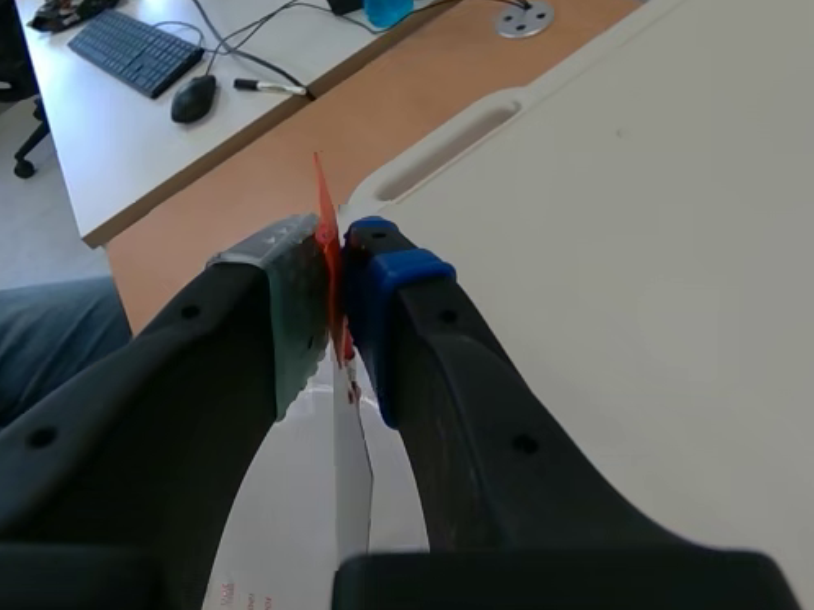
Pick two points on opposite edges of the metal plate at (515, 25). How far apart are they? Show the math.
True span ≈ 7.3 cm
Edges: (496, 27), (553, 13)
Span in pixels = √((553 - 496)² + (27 - 13)²) = 59 px
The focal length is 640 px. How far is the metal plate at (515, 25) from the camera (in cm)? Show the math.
Depth = focal length · true span / span in pixels = 640 · 7.3 / 59 = 79.2 cm
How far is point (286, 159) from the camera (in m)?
0.790
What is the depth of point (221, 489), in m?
0.089
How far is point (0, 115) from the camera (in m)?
2.854
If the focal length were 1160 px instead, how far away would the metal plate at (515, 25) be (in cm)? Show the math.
Depth = focal length · true span / span in pixels = 1160 · 7.3 / 59 = 143.5 cm
